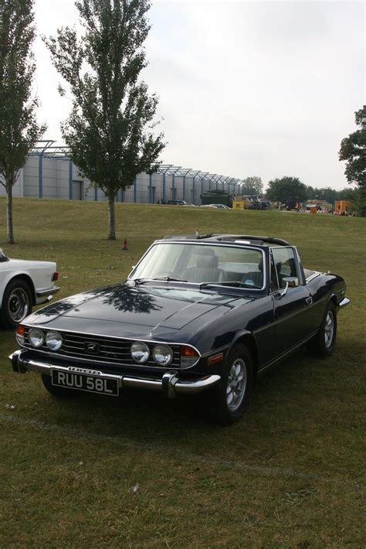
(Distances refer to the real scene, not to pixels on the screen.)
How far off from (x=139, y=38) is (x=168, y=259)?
853 inches

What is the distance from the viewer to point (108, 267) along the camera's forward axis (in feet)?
50.0

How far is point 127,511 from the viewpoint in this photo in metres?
3.09

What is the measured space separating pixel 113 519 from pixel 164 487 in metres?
0.45

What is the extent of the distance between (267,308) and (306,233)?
93.6 ft

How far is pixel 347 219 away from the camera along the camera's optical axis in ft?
131

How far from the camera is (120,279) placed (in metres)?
12.5

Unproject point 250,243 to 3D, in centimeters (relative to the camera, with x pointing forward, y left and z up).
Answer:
(557, -71, 33)

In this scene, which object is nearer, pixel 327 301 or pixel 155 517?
pixel 155 517

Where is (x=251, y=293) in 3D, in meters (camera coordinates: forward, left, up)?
(5.09, -0.65, -0.18)

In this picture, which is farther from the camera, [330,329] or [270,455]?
[330,329]

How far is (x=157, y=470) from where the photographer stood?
358 cm

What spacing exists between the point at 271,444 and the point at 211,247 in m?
2.22

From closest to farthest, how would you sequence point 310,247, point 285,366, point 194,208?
point 285,366, point 310,247, point 194,208

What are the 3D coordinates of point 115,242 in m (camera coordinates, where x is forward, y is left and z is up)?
(24.53, 3.12, 1.48)

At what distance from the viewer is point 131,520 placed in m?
3.01

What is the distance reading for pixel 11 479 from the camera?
11.3 ft

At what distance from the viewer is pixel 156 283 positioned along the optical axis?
5.35 metres

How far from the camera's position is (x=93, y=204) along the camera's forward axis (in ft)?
141

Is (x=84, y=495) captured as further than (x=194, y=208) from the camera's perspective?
No

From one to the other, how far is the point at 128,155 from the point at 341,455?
71.4 ft

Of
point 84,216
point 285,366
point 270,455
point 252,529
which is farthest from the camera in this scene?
point 84,216

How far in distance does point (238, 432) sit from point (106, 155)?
21583 millimetres
